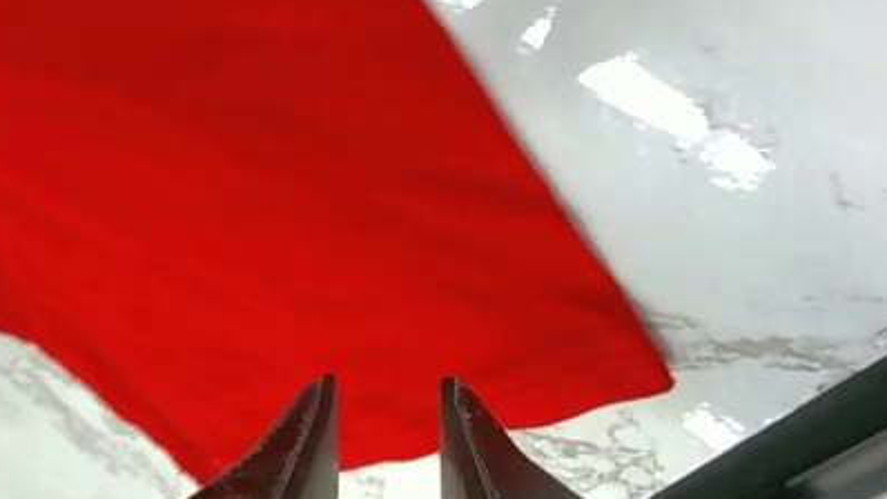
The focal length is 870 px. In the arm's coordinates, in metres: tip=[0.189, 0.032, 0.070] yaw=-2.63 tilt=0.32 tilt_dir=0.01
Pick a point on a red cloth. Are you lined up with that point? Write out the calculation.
Red cloth: pixel (56, 65)
Going straight down, the gripper lands at: (462, 201)
Error right in the picture ≈ -0.093 m
Error up in the picture ≈ 0.022 m
Picture right, in the arm's axes = (cos(yaw), sin(yaw)) = (cos(-2.63), sin(-2.63)) = (-0.872, -0.490)
Picture up, in the arm's axes = (-sin(yaw), cos(yaw)) = (0.490, -0.872)
Move = error right × picture right + error up × picture up = -0.093 × (-0.872, -0.490) + 0.022 × (0.490, -0.872) = (0.092, 0.026) m
Goal = tip + move = (0.189, 0.032) + (0.092, 0.026) = (0.281, 0.058) m
Distance to move = √(0.092² + 0.026²) = 0.096 m
Lined up (within 0.02 m)? 0.096 ≥ 0.02, so no
